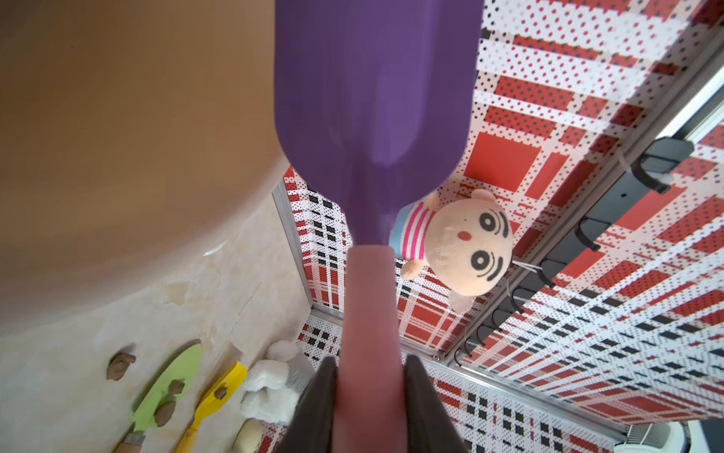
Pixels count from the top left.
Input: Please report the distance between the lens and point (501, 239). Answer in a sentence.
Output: It's 0.309m away.
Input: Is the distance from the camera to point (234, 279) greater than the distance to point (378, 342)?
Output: Yes
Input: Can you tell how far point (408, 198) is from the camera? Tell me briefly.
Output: Looks like 0.105m.
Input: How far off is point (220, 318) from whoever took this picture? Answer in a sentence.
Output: The camera is 0.431m from point (220, 318).
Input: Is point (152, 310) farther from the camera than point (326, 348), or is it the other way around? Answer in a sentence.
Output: Point (326, 348) lies farther out.
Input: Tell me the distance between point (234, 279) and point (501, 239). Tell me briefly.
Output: Estimated: 0.401m.
